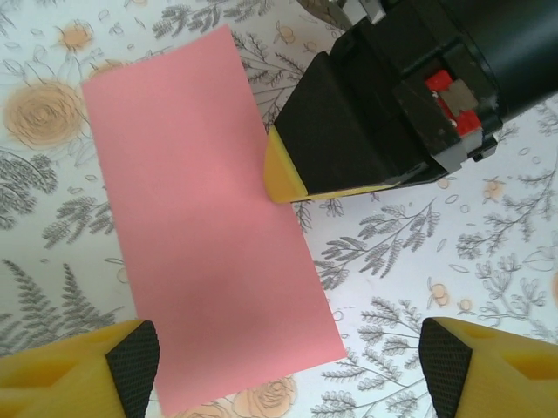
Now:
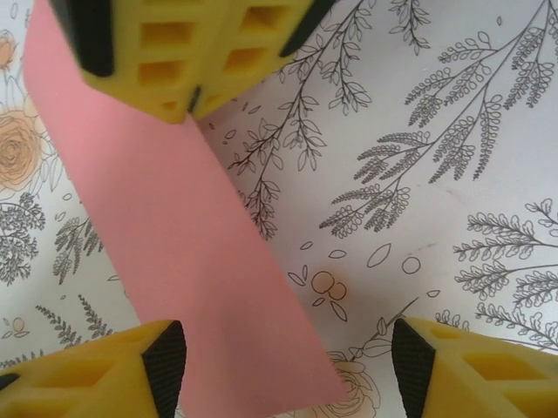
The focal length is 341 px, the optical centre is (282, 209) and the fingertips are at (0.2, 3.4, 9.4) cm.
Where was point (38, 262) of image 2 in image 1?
[28, 220]
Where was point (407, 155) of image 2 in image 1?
[353, 252]
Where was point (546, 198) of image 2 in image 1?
[408, 299]
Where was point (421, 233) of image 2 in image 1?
[348, 299]
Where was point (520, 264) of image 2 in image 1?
[389, 330]
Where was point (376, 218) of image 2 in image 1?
[326, 281]
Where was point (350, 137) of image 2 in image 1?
[326, 229]
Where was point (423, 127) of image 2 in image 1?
[364, 240]
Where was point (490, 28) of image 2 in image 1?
[406, 205]
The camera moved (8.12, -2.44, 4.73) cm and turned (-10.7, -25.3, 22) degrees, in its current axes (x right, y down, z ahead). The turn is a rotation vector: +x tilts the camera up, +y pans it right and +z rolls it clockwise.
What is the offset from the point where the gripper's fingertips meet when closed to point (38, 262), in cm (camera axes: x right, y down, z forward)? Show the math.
Match in image 1: (28, 220)
Lens distortion: small
Without the rotation = (28, 220) rotated by (10.7, 25.3, -22) degrees = (218, 212)
Shift in x = 218 − 38 = 180 px
Pixels from centre = 218 − 282 = -64 px
Depth = (focal length × move right − pixels from centre × move ahead) ÷ shift = (341 × 8.12 − (-64) × 4.73) ÷ 180 = (2768.92 − (-302.72)) ÷ 180 = 3071.64 ÷ 180 = 17.1 cm
Right of the camera ≈ -12.4 cm
Down from the camera ≈ 2.7 cm
From the fingertips = (right, down, depth) − fingertips = (-12.4, 2.7, 17.1) − (0.2, 3.4, 9.4) = (-12.6, -0.7, 7.7) cm
Would the fingertips close on that exact spot? no
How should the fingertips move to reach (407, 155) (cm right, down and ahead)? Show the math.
Match in image 1: (353, 252)
Lens distortion: small
Without the rotation = (353, 252) rotated by (10.7, 25.3, -22) degrees = (537, 121)
Shift in x = 537 − 407 = 130 px
Pixels from centre = 537 − 282 = 255 px
Depth = (focal length × move right − pixels from centre × move ahead) ÷ shift = (341 × 8.12 − 255 × 4.73) ÷ 130 = (2768.92 − 1206.15) ÷ 130 = 1562.77 ÷ 130 = 12.0 cm
Right of the camera = (x − centre x) × depth ÷ focal length = (407 − 282) × 12.0 ÷ 341 = 4.4 cm
Down from the camera = (y − centre y) × depth ÷ focal length = (155 − 209) × 12.0 ÷ 341 = -1.9 cm
From the fingertips = (right, down, depth) − fingertips = (4.4, -1.9, 12.0) − (0.2, 3.4, 9.4) = (4.2, -5.3, 2.6) cm
Would the fingertips close on that exact spot? no
